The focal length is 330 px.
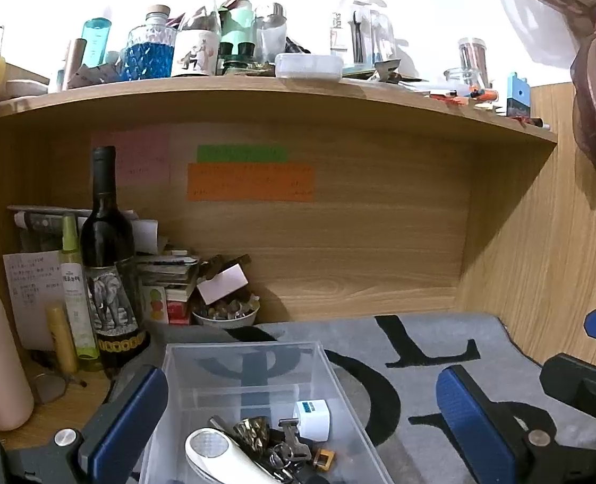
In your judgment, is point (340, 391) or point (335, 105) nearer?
point (340, 391)

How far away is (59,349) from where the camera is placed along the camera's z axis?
0.346m

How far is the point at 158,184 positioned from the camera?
0.504m

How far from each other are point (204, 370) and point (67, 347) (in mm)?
220

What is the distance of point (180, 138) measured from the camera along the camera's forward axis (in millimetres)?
494

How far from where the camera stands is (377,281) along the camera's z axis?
604mm

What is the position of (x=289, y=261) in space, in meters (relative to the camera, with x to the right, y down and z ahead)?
(-0.015, 0.034, 0.570)

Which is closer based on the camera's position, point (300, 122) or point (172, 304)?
point (172, 304)

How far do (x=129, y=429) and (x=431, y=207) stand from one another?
0.611m

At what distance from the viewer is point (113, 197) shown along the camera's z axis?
1.119ft

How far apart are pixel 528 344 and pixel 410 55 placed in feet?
1.851

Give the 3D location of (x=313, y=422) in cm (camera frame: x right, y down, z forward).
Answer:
(1.4, 16.6, 26.8)

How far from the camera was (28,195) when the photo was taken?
378 mm

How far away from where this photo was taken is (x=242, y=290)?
0.529m

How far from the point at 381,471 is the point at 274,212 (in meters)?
0.437

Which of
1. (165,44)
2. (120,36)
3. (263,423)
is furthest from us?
(120,36)

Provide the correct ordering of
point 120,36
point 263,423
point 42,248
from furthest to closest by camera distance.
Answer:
point 120,36 → point 42,248 → point 263,423

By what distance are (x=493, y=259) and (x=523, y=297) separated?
0.102 metres

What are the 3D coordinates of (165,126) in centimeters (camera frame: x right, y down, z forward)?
(-21.5, -19.4, 48.4)

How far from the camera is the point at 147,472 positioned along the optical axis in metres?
0.168

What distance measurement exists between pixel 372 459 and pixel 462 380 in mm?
139

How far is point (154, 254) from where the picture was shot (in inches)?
17.67

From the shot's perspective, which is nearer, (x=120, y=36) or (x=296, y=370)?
(x=296, y=370)
